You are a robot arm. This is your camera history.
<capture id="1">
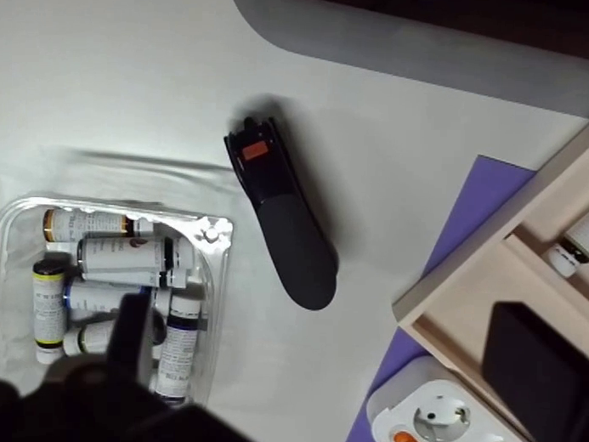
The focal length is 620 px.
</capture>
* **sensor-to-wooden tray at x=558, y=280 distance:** 45 cm
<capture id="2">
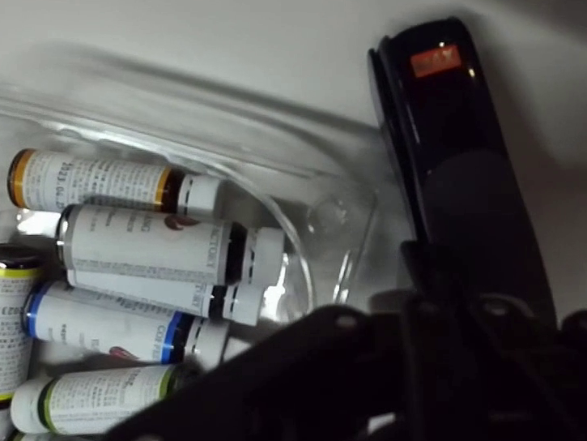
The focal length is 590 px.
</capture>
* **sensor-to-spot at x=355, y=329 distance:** 12 cm
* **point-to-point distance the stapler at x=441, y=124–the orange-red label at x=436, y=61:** 2 cm
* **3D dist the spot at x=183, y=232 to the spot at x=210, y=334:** 5 cm
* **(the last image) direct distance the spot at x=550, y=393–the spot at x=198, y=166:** 18 cm
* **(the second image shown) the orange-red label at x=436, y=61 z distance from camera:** 18 cm
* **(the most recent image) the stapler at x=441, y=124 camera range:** 18 cm
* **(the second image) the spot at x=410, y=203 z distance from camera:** 20 cm
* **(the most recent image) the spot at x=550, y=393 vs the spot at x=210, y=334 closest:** the spot at x=550, y=393
